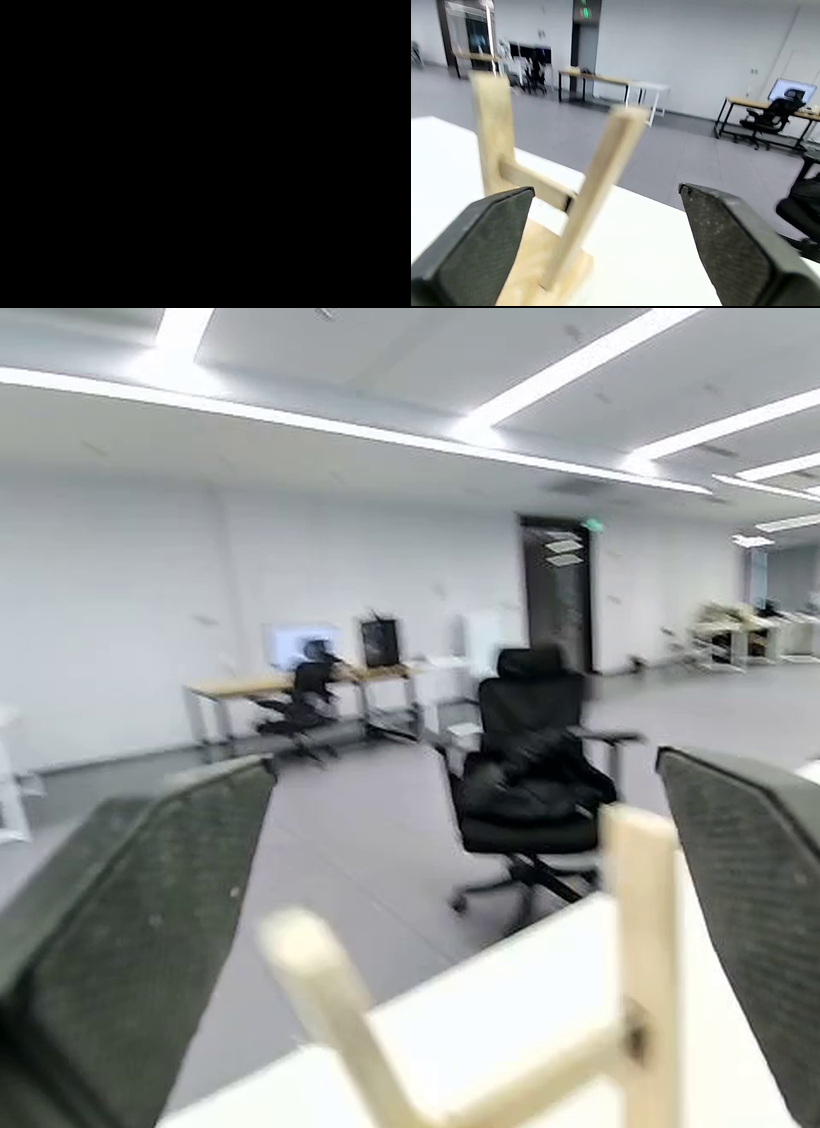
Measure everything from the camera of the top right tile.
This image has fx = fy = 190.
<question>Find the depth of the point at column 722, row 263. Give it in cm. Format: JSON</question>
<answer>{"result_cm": 6.7}</answer>
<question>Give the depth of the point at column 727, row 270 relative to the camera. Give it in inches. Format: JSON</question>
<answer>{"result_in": 2.5}</answer>
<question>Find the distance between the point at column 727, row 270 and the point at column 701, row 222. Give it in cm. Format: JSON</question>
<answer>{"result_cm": 2.0}</answer>
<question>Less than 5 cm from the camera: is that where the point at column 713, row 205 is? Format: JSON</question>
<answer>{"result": false}</answer>
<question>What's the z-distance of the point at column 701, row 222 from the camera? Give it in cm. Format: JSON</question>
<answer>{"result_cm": 8.1}</answer>
